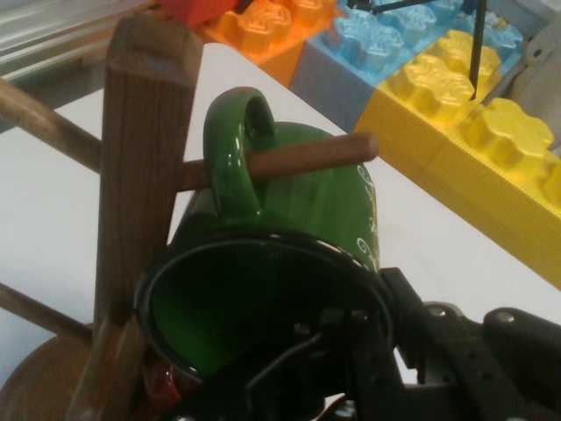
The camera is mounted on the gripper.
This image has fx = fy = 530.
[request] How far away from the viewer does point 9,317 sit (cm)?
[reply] 39.8 cm or so.
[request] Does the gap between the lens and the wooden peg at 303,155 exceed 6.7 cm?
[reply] yep
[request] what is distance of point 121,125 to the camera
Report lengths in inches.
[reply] Roughly 6.0 in from the viewpoint.
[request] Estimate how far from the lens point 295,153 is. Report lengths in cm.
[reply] Roughly 16.6 cm.
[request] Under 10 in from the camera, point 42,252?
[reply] nope
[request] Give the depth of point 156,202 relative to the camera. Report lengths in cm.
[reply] The depth is 17.5 cm.
